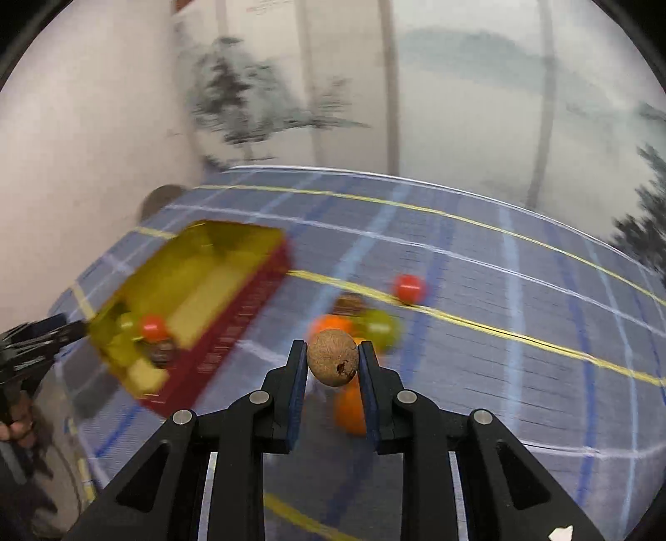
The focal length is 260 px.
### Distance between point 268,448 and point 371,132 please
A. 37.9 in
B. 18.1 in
A. 37.9 in

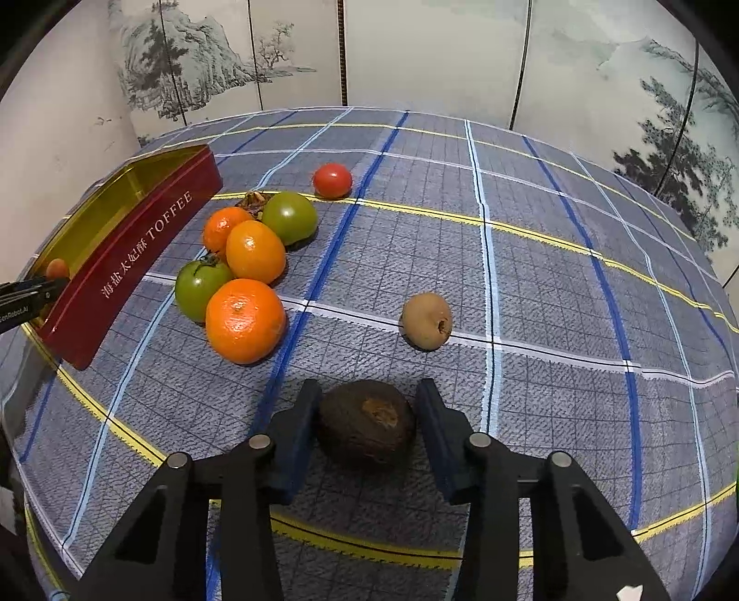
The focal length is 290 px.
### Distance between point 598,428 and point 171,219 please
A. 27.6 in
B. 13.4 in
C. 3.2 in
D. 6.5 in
B. 13.4 in

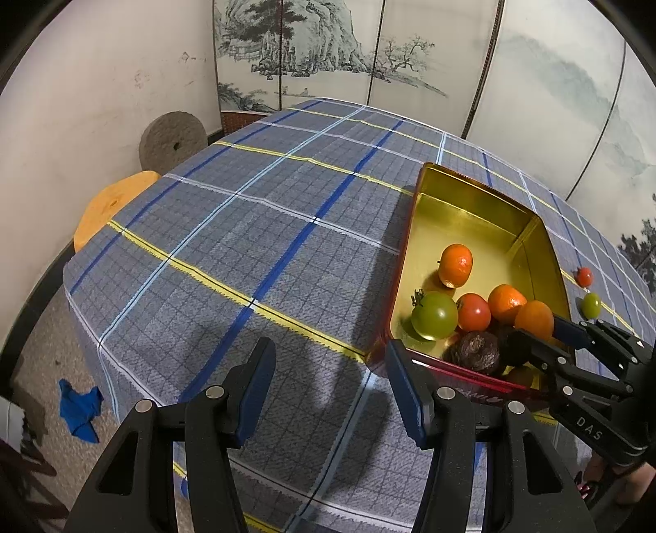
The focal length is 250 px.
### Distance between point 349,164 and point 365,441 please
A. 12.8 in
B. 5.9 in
A. 12.8 in

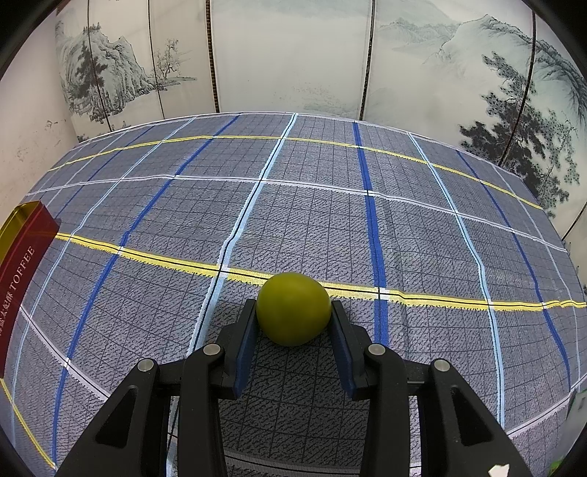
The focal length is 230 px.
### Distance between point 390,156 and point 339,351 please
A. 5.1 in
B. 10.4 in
B. 10.4 in

